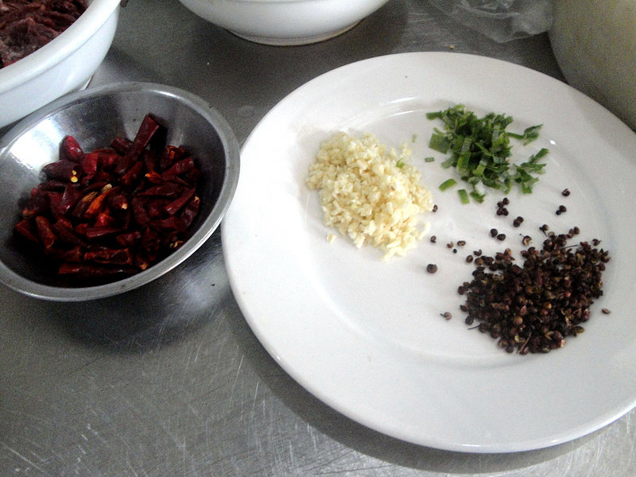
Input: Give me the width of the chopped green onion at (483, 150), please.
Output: 6.8 cm.
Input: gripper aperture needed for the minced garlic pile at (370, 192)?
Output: 6.9 cm.
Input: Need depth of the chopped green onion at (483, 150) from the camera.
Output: 37.1 cm.
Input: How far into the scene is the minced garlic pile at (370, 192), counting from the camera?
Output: 35.3 cm.
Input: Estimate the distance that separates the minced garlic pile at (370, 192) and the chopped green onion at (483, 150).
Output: 6.8 cm.
